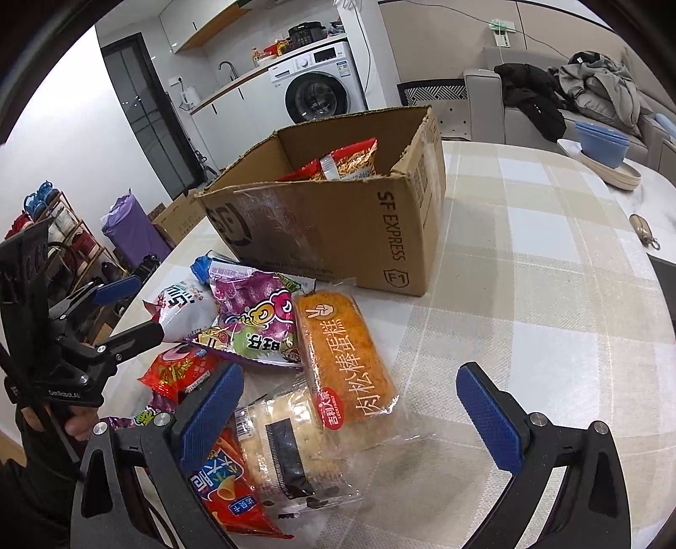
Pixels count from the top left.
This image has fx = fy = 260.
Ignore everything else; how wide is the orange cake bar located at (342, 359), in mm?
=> 45 mm
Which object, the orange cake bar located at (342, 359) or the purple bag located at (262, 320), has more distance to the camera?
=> the purple bag
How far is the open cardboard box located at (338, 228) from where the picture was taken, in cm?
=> 17.8 cm
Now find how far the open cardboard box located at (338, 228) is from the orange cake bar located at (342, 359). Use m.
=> 0.089 m
